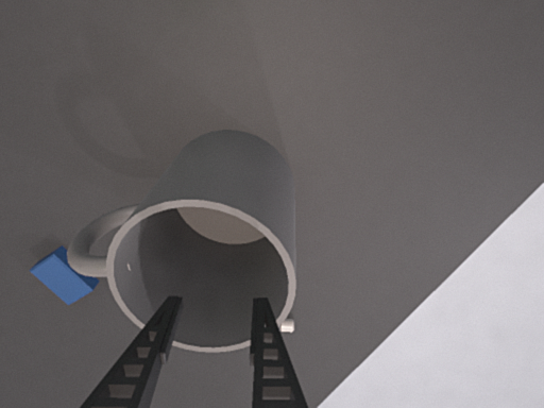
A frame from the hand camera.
- What's the z-distance of the mug near (203, 241) from the camera (millimeters)? Roughly is fine.
- 253 mm
- Distance from the mug near (203, 241) to the block near (63, 276) (millimeters)? Roughly is fine.
- 105 mm
- How far away from the viewer does the block near (63, 276) sit (millimeters)? Roughly is fine.
- 269 mm
- Please report the distance between the lens and the surface at (156, 225). Report lengths in millimeters. Roughly is fine.
- 216 mm
- For the log: distance between the surface at (156, 225) and the surface at (108, 84) (millimeters)? Roughly is fine.
- 85 mm
- If I'm looking through this camera, how far away is the surface at (237, 62) (millimeters)? Roughly is fine.
- 211 mm
- Am I right that the surface at (217, 126) is closer to the camera than the surface at (201, 333), or not?
- No
- the depth at the surface at (24, 124) (millimeters)? Roughly is fine.
- 233 mm
